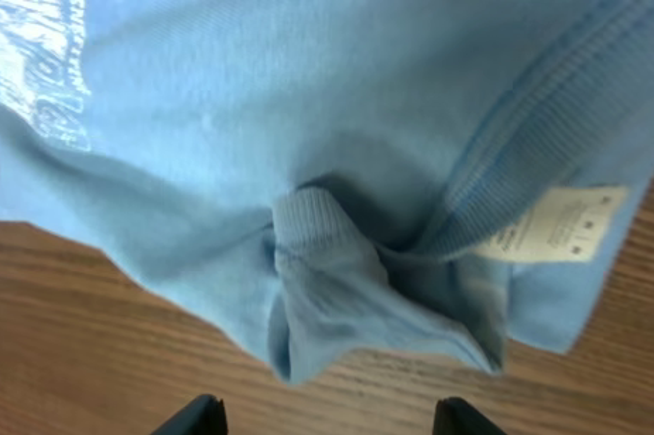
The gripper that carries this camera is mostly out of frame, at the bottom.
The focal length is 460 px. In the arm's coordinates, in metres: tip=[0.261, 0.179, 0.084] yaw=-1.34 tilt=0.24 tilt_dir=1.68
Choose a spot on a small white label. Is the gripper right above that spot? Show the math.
Small white label: pixel (564, 225)
Spot straight below the gripper: (386, 249)
Gap right in the image ~ 0.055 m
Gap up in the image ~ 0.023 m
Image right, in the arm's axes = (cos(yaw), sin(yaw)) = (cos(-1.34), sin(-1.34)) = (0.229, -0.973)
Image up, in the arm's axes = (-sin(yaw), cos(yaw)) = (0.973, 0.229)
Move = gap right * image right + gap up * image up = 0.055 * (0.229, -0.973) + 0.023 * (0.973, 0.229) = (0.035, -0.048) m
Goal = tip + move = (0.261, 0.179) + (0.035, -0.048) = (0.296, 0.131) m
Length of the move = sqrt(0.035**2 + (-0.048)**2) = 0.059 m
Lined up (within 0.02 m)? 0.059 >= 0.02, so no
